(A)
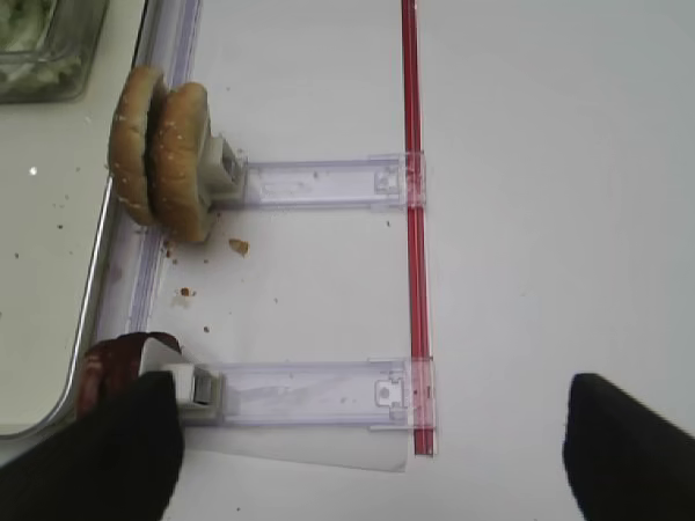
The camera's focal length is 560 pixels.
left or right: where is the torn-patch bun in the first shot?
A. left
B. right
A
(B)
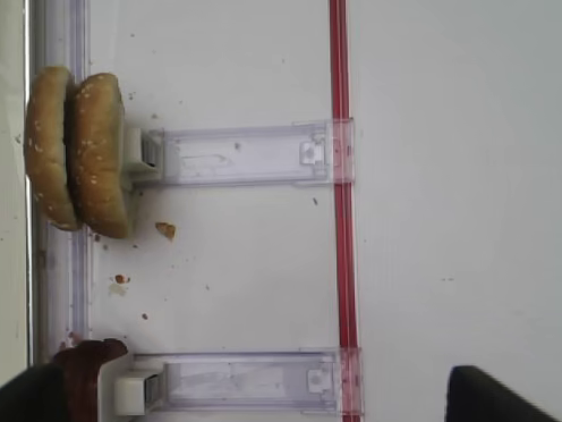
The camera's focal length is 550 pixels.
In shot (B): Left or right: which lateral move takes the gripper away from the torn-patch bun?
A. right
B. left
A
